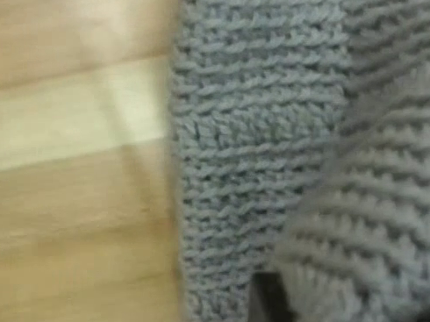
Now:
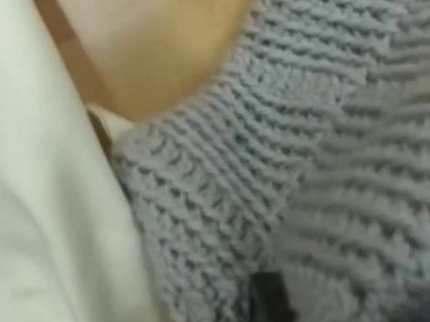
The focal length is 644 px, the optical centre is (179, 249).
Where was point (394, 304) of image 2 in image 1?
moved
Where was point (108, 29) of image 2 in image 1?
out of view
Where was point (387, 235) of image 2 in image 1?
moved
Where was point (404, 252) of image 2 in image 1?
moved
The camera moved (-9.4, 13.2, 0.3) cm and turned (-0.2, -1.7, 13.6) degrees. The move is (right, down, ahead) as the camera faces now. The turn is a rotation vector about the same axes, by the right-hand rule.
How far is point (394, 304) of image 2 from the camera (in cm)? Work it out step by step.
In image 1: it moved, so can't triangulate
Depth ~ 12.7 cm
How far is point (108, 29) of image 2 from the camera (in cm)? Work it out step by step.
In image 1: out of view, so can't triangulate
Depth ~ 24.6 cm
